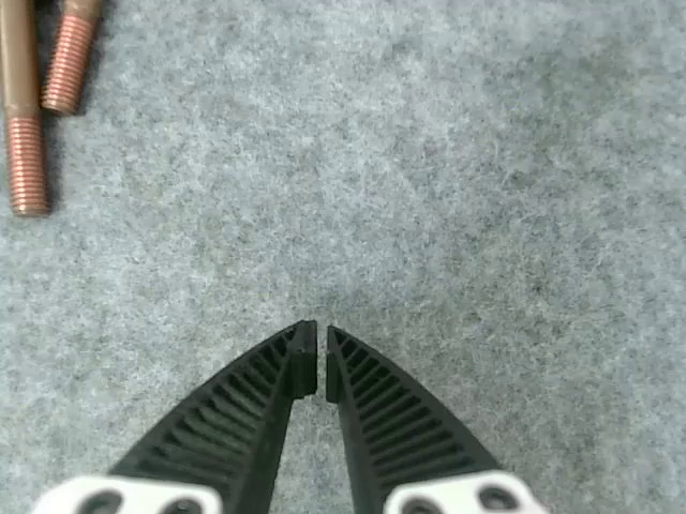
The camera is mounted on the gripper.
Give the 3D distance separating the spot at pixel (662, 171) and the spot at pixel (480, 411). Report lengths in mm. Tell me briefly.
~89 millimetres
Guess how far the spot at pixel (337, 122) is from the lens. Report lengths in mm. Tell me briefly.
I'd say 143 millimetres.
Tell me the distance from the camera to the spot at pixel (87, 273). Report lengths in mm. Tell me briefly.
It's 137 millimetres away.
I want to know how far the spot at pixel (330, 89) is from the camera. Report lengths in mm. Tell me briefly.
It's 144 millimetres away.
